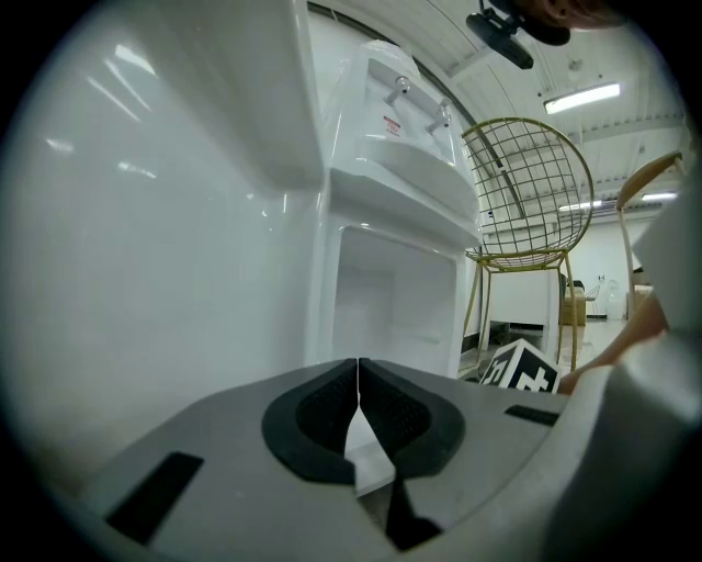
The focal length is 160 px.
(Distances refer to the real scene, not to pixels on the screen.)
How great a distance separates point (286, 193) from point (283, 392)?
12.5 centimetres

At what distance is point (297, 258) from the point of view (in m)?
0.113

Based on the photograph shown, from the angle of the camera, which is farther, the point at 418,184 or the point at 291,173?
the point at 418,184

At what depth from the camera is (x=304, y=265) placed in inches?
4.51

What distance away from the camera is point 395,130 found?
214mm

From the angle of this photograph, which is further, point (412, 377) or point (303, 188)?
point (303, 188)

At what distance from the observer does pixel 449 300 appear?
0.281 metres

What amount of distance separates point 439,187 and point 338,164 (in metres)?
0.123

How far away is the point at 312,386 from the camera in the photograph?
0.069 meters

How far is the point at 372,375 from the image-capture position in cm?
8.8

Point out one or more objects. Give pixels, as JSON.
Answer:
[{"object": "door", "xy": [144, 254]}, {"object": "red label", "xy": [392, 125]}]

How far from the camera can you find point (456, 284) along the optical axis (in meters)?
0.272

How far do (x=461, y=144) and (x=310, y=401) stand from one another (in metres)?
0.519

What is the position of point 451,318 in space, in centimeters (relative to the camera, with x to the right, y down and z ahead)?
(18.1, 7.3, 27.2)

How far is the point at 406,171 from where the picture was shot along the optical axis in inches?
6.01

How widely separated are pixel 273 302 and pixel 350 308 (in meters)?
0.258

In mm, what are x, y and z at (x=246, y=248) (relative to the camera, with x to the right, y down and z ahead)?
(-63, -18, 88)

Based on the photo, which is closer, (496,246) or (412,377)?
(412,377)
